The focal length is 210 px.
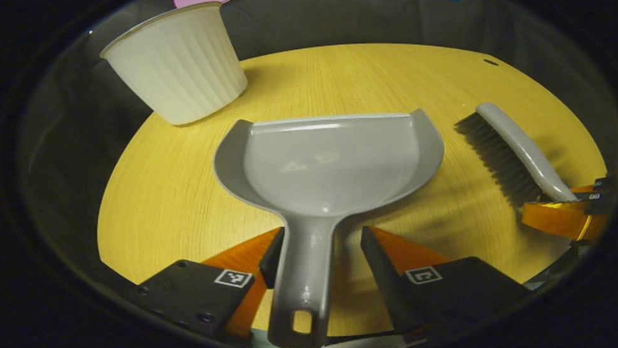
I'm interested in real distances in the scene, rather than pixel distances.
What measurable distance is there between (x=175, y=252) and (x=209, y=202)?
6.8 cm

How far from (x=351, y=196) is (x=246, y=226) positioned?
0.291 ft

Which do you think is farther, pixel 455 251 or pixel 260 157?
pixel 260 157

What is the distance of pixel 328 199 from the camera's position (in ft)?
0.509

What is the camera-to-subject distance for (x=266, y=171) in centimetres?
17.7

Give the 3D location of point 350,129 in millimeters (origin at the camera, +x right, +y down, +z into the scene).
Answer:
(39, -48, 184)

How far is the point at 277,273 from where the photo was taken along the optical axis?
98mm

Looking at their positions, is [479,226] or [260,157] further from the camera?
[260,157]

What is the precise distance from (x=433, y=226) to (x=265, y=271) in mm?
121

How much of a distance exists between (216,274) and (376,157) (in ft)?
0.500

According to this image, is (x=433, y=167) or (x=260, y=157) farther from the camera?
(x=260, y=157)

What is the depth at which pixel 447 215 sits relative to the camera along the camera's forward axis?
5.08 inches

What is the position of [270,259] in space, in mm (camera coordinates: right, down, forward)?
(-21, 52, 99)

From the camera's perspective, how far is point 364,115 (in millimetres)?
183

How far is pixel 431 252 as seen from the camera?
0.086m

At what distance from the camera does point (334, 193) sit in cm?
15.7

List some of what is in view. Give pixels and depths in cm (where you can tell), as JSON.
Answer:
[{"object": "small broom", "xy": [510, 152]}, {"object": "grey dustpan", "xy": [327, 164], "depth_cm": 17.1}, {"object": "yellow wooden desktop", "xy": [169, 197], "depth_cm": 18.7}, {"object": "white ribbed garbage bin", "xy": [179, 67]}]

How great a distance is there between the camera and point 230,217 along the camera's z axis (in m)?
0.162
